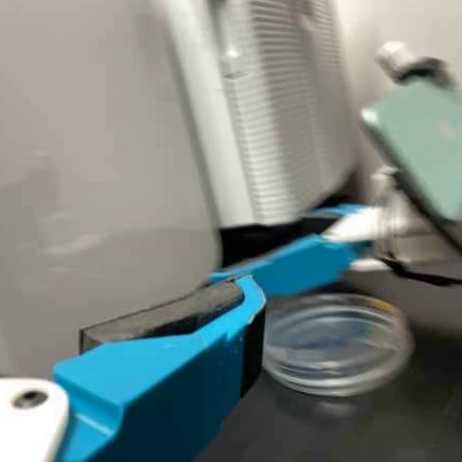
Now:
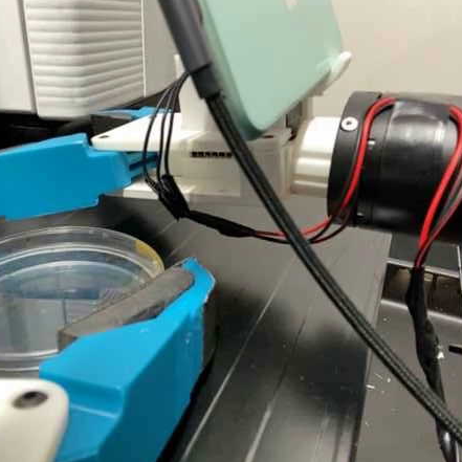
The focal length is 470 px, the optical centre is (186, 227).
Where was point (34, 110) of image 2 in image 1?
[255, 221]
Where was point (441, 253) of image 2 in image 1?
out of view
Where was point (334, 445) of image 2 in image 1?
out of view
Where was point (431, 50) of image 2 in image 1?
out of view
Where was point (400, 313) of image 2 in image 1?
out of view
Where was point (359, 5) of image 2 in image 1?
out of view
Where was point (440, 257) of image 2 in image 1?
out of view
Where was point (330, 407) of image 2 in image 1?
out of view
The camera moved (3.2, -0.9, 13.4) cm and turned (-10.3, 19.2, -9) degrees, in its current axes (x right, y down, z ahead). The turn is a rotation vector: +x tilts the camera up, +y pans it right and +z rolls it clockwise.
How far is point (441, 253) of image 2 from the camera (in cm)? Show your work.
Match in image 1: out of view, so can't triangulate
Estimated depth ~ 46.3 cm
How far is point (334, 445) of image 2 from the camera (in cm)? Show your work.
Match in image 1: out of view, so can't triangulate
Estimated depth ~ 14.0 cm
